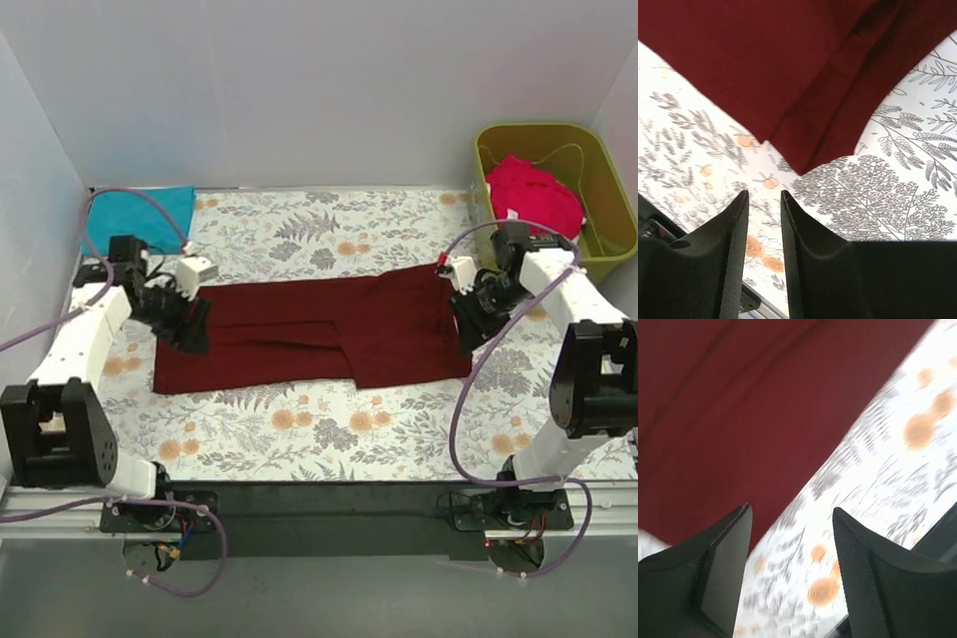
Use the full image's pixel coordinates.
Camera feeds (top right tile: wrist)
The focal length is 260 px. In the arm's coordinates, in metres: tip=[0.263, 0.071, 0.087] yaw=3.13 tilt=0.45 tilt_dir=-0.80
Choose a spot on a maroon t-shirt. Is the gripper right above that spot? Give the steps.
Maroon t-shirt: at (773, 66)
Where the gripper would land: (793, 143)
Gap right in the picture ≈ -0.019 m
Gap up in the picture ≈ 0.056 m
Picture right, in the arm's axes = (cos(yaw), sin(yaw)) = (cos(3.13), sin(3.13)) = (-1.000, 0.012)
Picture up, in the arm's axes = (-sin(yaw), cos(yaw)) = (-0.012, -1.000)
Move = gap right × picture right + gap up × picture up = -0.019 × (-1.000, 0.012) + 0.056 × (-0.012, -1.000) = (0.018, -0.056) m
New position = tip + move = (0.263, 0.071) + (0.018, -0.056) = (0.281, 0.015) m
Distance to move = √(0.018² + (-0.056)²) = 0.059 m
Lined up (within 0.02 m)? 0.059 ≥ 0.02, so no
